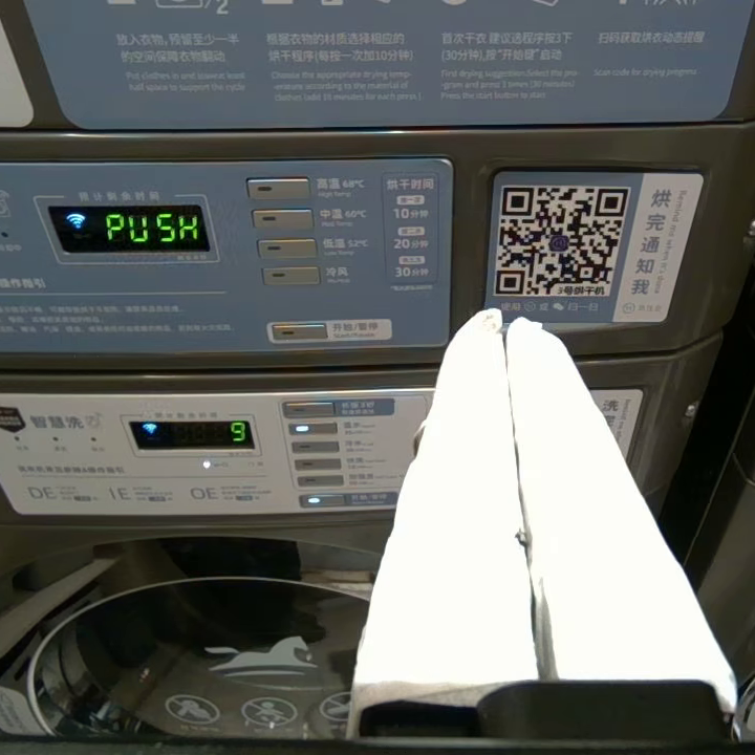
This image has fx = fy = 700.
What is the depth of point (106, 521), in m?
0.46
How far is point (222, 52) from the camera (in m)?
0.27
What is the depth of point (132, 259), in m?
0.33
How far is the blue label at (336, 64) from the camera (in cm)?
28.4
